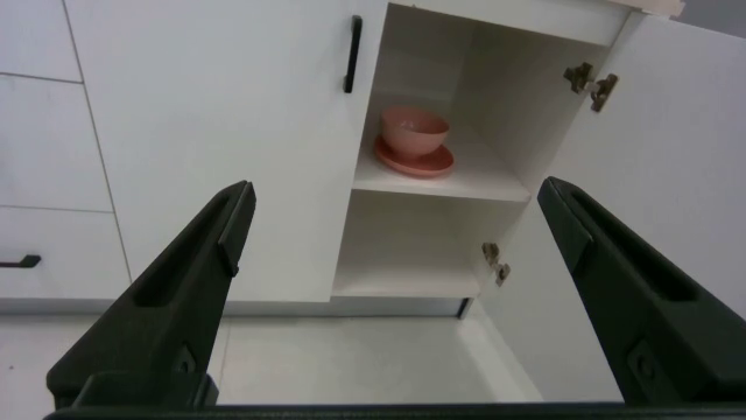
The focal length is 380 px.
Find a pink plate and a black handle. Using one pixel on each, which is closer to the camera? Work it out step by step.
Pink plate: at (431, 165), depth: about 73.2 cm
Black handle: at (356, 18), depth: about 49.2 cm
Compare the depths: 49.2 < 73.2
Closer to the camera: black handle
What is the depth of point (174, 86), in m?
0.513
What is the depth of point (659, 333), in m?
0.078
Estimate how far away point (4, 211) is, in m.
0.584
